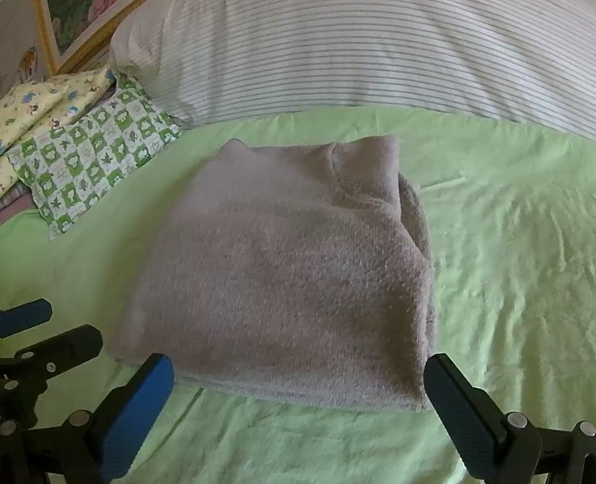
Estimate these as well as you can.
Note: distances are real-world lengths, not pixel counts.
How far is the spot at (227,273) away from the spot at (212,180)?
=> 12.8 centimeters
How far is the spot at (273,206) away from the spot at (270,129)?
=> 27.5 centimeters
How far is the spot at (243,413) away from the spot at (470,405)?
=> 13.9 centimeters
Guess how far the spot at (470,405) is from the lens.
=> 6.8 centimeters
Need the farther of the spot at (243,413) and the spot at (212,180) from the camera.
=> The spot at (212,180)
